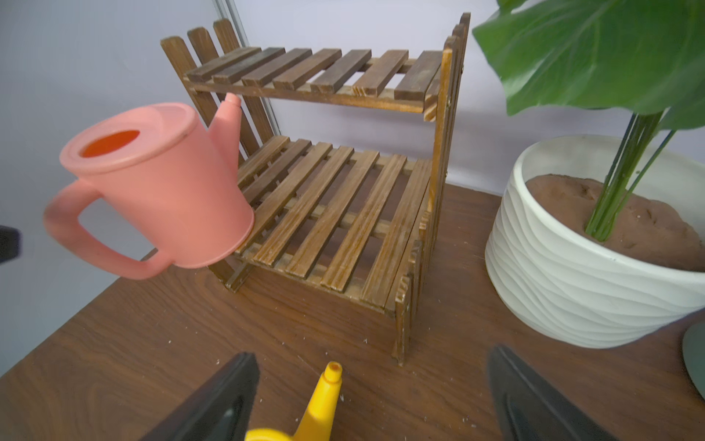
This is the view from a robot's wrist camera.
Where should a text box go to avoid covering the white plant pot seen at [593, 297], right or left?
Left.
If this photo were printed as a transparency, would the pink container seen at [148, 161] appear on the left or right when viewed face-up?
Left.
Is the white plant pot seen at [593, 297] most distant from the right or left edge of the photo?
Left.
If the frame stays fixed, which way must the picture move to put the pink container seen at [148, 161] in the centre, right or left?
Right.
